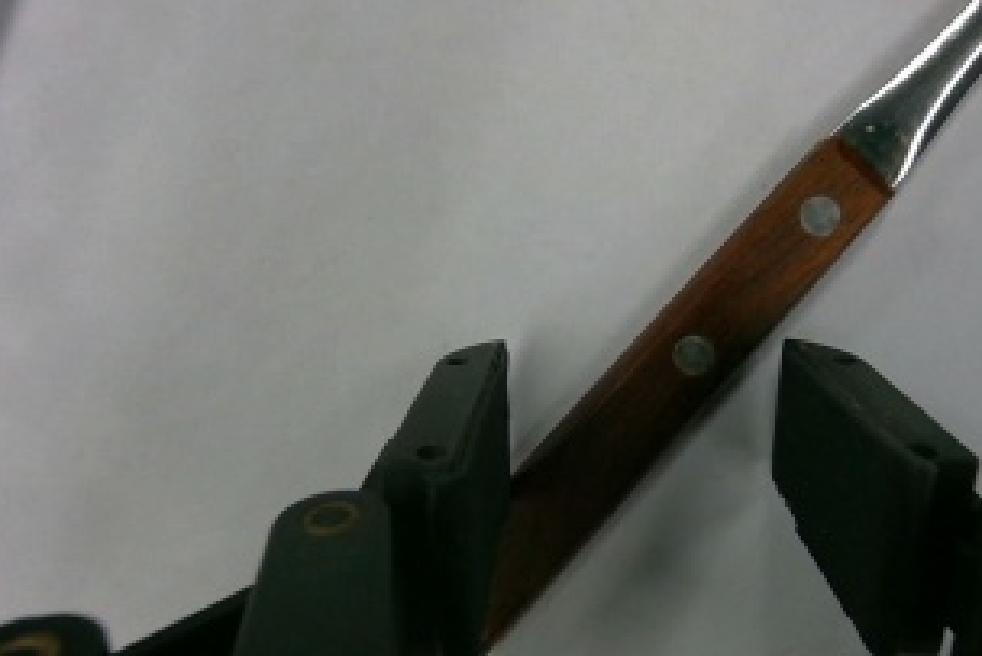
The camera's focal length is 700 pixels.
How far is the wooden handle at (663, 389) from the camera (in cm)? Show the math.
Physical size ≈ 1.4 cm
Edge pixels: (624, 354), (691, 414)
Size in the image = √((691 - 624)² + (414 - 354)²) = 90 px
Distance from the camera = focal length · physical size / size in the image = 700 · 1.4 / 90 = 10.9 cm
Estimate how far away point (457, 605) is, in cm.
7.0
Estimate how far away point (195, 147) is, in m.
0.112
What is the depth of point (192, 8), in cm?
11.0
